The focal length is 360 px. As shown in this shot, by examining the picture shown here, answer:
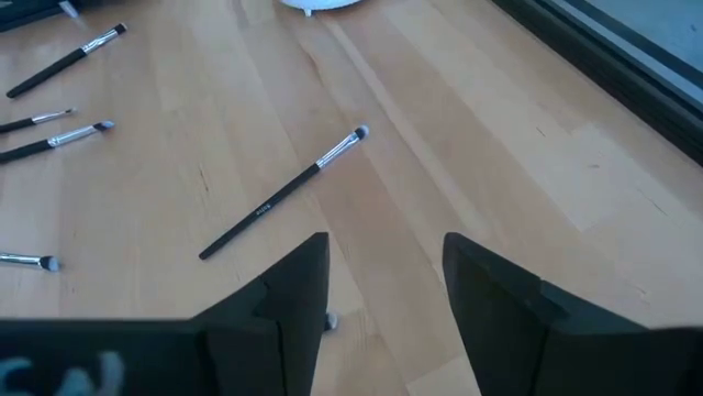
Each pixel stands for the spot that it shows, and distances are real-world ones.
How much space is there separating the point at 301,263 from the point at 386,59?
0.288 meters

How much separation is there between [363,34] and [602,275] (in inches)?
11.26

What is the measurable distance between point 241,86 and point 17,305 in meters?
0.235

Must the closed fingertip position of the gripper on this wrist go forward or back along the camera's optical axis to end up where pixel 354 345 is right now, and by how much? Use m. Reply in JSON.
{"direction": "forward", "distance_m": 0.097}

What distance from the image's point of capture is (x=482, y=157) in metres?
0.262

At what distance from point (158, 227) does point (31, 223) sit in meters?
0.109

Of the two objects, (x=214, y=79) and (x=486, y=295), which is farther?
(x=214, y=79)

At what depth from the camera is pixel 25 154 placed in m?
0.315

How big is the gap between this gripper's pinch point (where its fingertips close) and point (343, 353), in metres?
0.119

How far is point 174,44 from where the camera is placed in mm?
380

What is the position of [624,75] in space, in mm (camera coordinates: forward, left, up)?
(266, -204, 93)

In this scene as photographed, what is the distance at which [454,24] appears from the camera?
343mm

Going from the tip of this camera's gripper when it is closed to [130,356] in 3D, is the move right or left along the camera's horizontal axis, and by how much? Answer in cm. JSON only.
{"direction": "left", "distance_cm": 3.2}

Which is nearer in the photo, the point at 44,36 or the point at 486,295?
the point at 486,295

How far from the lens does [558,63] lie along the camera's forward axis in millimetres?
301

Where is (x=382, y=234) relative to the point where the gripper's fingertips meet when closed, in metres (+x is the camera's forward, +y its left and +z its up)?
(0.130, -0.010, -0.005)

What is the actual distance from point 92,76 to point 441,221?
379mm

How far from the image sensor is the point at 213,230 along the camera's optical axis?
0.256 metres

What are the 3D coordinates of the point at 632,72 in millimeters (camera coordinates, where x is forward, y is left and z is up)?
(266, -210, 95)

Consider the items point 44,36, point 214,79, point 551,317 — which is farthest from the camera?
point 44,36

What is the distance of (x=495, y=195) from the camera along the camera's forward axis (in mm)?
245

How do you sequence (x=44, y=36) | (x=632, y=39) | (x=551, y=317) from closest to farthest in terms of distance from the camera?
(x=551, y=317) < (x=632, y=39) < (x=44, y=36)

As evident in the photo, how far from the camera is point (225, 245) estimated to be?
24.9 centimetres

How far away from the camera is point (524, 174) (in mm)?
250

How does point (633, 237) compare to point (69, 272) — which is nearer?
point (633, 237)

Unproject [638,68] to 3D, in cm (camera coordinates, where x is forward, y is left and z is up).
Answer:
(26.4, -21.3, 9.7)

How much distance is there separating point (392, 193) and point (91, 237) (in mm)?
226
